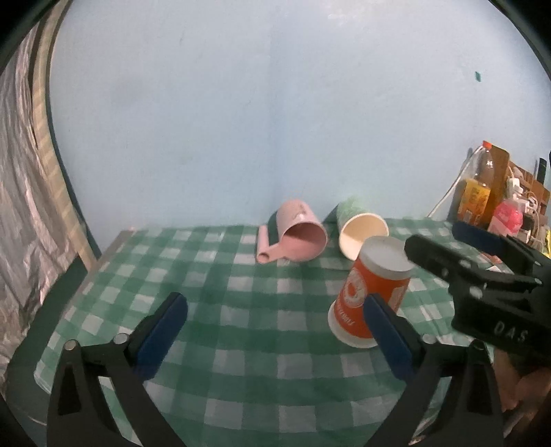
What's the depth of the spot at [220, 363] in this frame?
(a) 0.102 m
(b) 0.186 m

b

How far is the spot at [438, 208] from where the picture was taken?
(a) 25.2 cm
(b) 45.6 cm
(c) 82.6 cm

b

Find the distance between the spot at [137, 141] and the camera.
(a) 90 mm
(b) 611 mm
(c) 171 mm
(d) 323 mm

d

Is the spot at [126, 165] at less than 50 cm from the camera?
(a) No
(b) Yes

b

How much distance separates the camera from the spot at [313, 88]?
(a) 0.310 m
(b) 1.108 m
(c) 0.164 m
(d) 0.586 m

a

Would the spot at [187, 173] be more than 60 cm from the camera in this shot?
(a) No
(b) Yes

a

